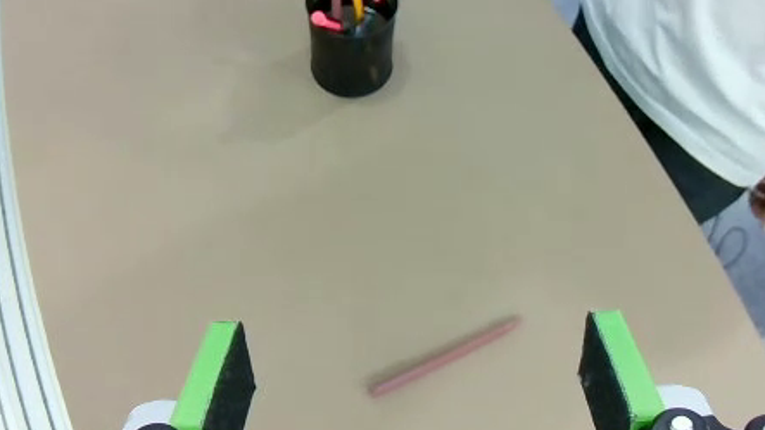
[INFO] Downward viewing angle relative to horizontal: 69 degrees
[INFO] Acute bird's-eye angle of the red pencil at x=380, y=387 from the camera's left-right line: 25 degrees
